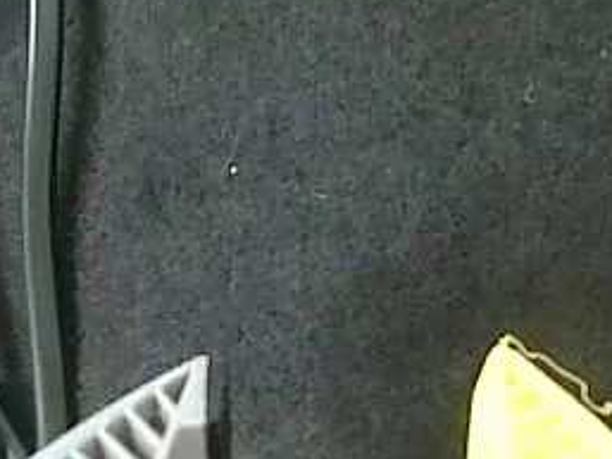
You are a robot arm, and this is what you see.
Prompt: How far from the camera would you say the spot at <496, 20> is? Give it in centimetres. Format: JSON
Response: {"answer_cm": 14.8}

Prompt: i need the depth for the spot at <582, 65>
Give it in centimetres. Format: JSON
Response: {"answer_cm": 14.4}

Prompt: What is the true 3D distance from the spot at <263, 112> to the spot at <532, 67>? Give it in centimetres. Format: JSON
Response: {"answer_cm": 3.8}

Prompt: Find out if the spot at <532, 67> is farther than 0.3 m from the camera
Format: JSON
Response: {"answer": false}

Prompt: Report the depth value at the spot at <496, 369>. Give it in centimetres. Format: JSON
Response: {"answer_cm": 11.4}

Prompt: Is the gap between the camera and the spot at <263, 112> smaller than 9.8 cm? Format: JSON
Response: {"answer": false}

